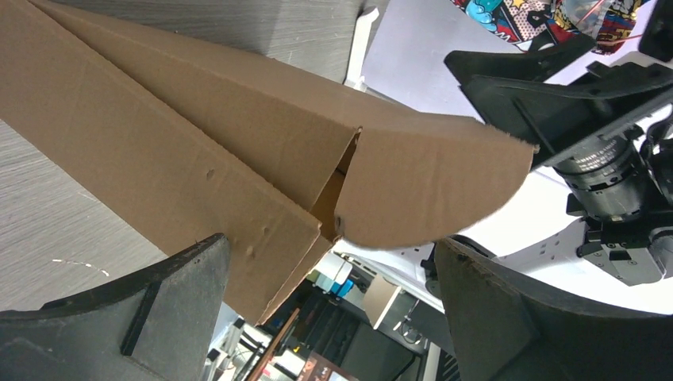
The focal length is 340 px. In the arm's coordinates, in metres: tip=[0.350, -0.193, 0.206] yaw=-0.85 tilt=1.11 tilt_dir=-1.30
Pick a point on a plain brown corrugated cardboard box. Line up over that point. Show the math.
Plain brown corrugated cardboard box: pixel (117, 89)
Spot straight below the gripper: (9, 58)
Error right in the image ≈ 0.008 m
Error up in the image ≈ 0.021 m (measured in the arm's xy plane; from this camera angle, the point appears below the landing spot)
Image right, in the arm's axes = (cos(yaw), sin(yaw)) = (cos(-0.85), sin(-0.85)) = (0.660, -0.751)
Image up, in the arm's axes = (-sin(yaw), cos(yaw)) = (0.751, 0.660)
Move = error right * image right + error up * image up = 0.008 * (0.660, -0.751) + 0.021 * (0.751, 0.660) = (0.021, 0.008) m
Target = tip + move = (0.350, -0.193) + (0.021, 0.008) = (0.371, -0.185) m
Length of the move = sqrt(0.021^2 + 0.008^2) = 0.022 m
Already lined up (within 0.02 m)? 0.022 >= 0.02, so no
